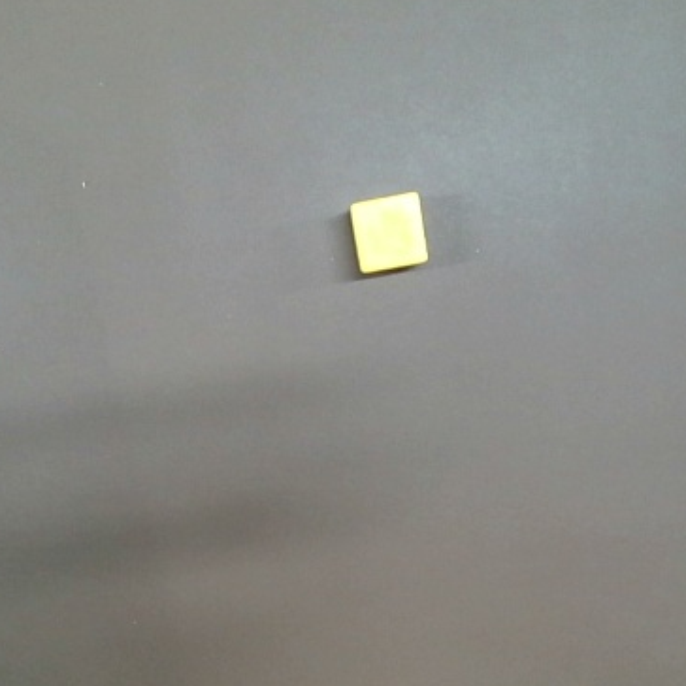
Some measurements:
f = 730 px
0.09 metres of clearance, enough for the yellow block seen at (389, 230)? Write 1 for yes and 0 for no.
1
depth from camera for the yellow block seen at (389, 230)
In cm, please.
52.3 centimetres.
